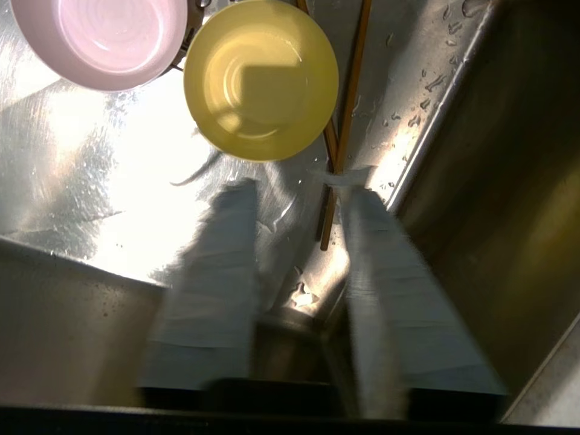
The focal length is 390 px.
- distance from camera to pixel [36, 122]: 0.318 metres.
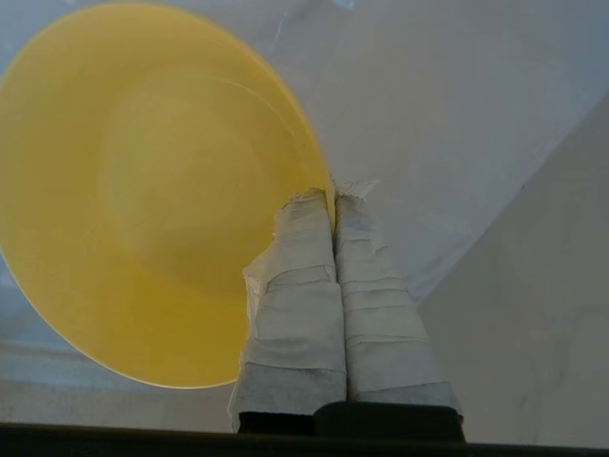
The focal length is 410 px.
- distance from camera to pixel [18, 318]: 0.355 metres.
